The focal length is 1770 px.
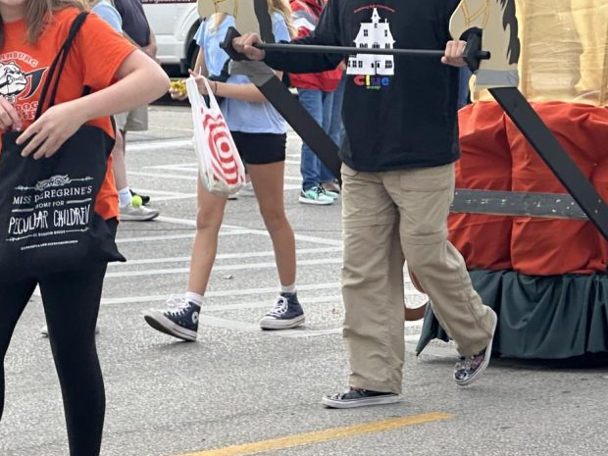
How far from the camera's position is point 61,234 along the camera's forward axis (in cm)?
502

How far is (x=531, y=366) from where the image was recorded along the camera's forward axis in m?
7.63

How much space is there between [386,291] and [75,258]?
2150 mm

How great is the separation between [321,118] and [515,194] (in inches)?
267

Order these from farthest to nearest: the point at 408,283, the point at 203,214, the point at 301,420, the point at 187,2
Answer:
the point at 187,2 > the point at 408,283 > the point at 203,214 > the point at 301,420

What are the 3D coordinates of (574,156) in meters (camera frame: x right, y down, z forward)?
(1.14, -0.30, 7.47)

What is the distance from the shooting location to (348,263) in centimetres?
693

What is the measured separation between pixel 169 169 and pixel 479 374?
912 centimetres

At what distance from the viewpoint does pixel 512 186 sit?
7.60 m

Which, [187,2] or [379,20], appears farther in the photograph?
[187,2]

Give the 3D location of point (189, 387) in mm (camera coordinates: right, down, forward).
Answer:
(-468, 654, 7245)

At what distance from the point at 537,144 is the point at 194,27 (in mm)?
16643

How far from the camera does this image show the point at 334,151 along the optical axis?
7.44 meters

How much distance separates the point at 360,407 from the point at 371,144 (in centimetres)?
102

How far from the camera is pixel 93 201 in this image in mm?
5092

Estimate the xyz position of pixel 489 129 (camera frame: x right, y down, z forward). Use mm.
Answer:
(797, -421, 7591)

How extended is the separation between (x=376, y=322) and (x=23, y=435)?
144cm

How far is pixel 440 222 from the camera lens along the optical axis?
6836mm

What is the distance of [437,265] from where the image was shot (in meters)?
6.88

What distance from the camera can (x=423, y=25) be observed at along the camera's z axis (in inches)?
265

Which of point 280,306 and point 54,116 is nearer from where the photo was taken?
point 54,116

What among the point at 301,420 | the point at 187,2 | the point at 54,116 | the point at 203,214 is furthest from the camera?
the point at 187,2
